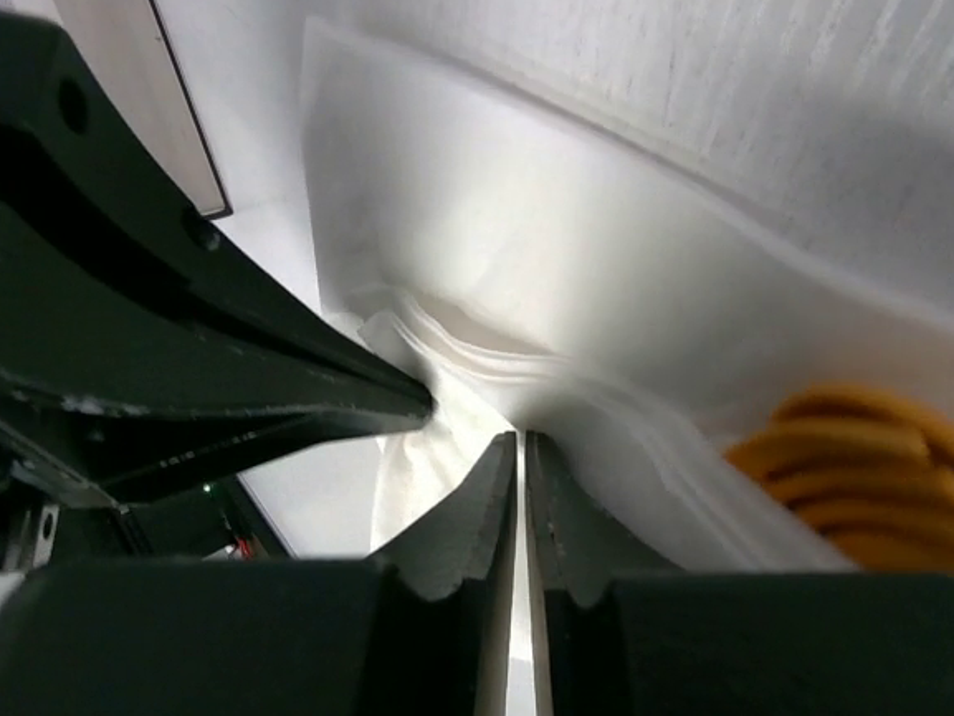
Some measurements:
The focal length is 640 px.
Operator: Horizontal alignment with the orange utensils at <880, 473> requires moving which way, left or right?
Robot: right
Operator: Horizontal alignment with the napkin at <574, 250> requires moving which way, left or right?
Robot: right
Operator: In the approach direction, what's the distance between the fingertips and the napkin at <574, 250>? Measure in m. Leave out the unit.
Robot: 0.014
